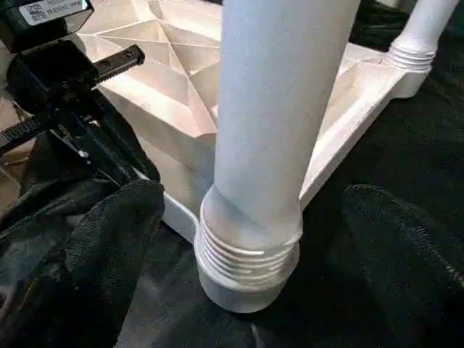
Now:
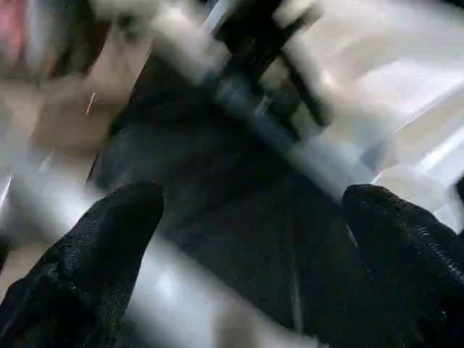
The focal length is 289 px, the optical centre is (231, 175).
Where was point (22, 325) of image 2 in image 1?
on the gripper
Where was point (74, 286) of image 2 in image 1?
on the gripper
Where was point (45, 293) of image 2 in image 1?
on the gripper
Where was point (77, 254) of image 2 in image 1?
on the gripper
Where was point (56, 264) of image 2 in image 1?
on the gripper
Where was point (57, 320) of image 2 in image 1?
on the gripper
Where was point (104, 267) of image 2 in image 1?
on the gripper
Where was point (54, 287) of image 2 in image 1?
on the gripper
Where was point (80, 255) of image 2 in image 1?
on the gripper
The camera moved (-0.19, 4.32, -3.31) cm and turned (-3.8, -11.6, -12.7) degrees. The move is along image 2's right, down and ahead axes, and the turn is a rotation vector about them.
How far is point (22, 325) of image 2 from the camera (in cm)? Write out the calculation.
Match in image 1: it moves with the camera, so can't triangulate
Depth ≈ 4.9 cm
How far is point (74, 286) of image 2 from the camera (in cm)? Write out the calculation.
Match in image 1: it moves with the camera, so can't triangulate
Depth ≈ 5.7 cm
